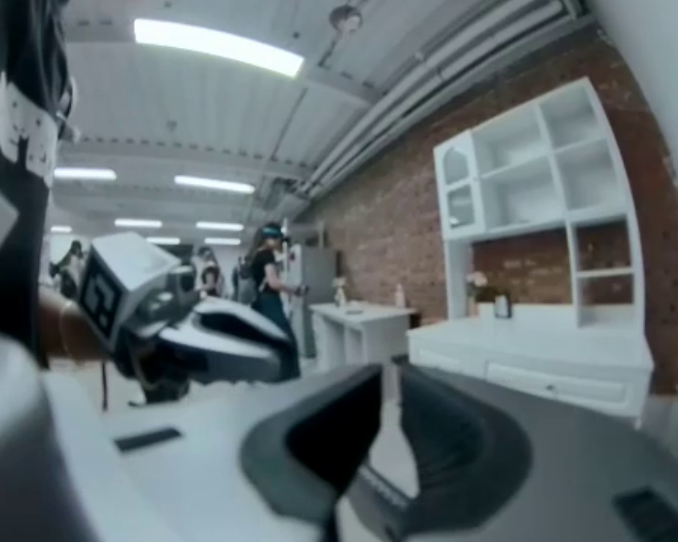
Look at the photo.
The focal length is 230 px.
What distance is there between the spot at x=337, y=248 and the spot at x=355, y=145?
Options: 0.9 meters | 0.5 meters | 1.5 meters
1.5 meters
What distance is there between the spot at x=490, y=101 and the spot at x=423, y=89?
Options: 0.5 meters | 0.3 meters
0.5 meters
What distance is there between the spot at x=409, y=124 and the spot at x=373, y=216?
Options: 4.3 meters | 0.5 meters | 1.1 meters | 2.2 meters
1.1 meters
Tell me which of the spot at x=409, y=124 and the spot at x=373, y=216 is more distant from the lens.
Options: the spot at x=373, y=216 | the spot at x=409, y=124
the spot at x=373, y=216
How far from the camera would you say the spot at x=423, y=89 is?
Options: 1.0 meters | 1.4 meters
1.4 meters
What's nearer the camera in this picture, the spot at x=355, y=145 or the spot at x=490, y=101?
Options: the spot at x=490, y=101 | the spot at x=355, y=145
the spot at x=490, y=101
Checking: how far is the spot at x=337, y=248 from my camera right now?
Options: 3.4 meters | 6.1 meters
3.4 meters
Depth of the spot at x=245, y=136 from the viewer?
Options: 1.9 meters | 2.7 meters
2.7 meters
